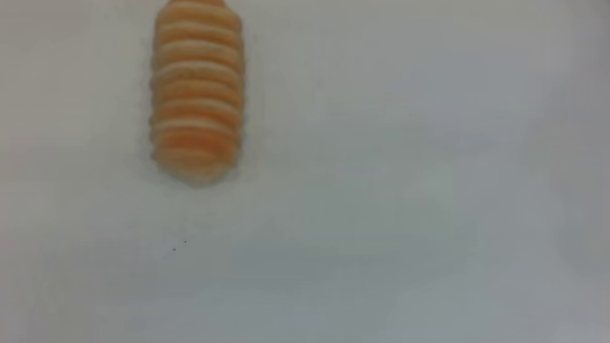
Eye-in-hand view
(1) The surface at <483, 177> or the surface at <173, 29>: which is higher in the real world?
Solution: The surface at <173, 29>
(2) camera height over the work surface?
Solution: About 42.0 centimetres
